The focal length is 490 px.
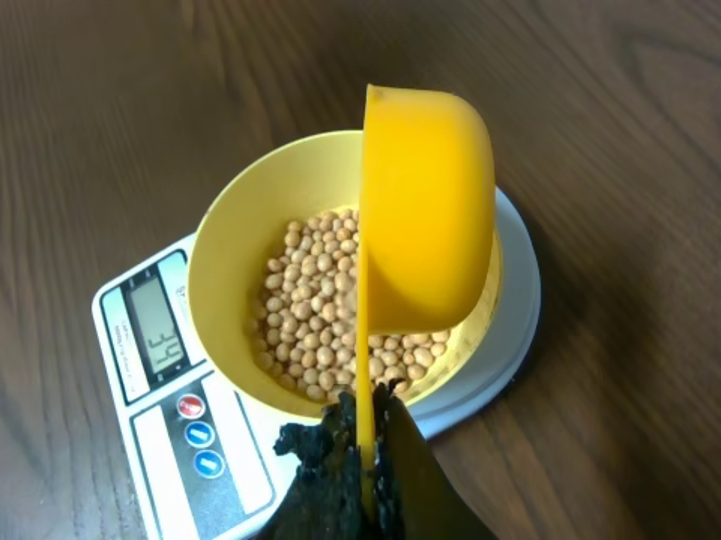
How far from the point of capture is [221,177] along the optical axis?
313 mm

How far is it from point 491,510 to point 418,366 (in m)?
0.076

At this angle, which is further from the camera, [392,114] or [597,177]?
[597,177]

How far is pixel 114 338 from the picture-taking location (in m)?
0.254

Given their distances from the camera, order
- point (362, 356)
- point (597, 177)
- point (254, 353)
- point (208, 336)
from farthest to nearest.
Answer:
point (597, 177), point (254, 353), point (208, 336), point (362, 356)

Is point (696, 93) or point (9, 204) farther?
point (9, 204)

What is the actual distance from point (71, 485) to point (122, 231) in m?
0.147

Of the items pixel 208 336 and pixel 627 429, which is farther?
pixel 627 429

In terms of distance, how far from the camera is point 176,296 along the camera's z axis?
256mm

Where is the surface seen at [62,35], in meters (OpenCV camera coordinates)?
(-0.251, -0.198, 0.402)

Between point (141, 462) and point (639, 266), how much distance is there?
265 millimetres

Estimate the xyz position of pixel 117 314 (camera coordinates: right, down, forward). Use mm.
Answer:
(-130, 24, 259)

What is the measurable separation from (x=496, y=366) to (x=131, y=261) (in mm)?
219

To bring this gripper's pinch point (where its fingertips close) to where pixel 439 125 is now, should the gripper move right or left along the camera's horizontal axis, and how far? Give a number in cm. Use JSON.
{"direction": "right", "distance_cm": 1.9}

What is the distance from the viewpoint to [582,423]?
22.4 cm

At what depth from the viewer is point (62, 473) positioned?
9.49 inches

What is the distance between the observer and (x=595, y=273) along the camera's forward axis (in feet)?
0.839

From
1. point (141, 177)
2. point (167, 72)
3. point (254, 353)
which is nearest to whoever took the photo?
point (254, 353)

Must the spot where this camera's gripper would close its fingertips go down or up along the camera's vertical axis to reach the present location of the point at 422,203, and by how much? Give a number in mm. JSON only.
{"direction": "up", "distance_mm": 48}

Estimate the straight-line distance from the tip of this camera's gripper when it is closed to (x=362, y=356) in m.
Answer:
0.021

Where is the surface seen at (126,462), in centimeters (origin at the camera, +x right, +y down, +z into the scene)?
(-11.6, 9.6, 24.0)

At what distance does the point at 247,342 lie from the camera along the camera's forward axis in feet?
0.672

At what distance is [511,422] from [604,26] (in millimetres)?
278

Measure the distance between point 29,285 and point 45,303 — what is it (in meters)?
0.020

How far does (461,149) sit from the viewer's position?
0.341ft

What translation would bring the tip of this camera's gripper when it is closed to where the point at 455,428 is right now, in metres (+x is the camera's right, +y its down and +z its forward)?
(0.047, 0.040, 0.135)

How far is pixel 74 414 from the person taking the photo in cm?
25.4
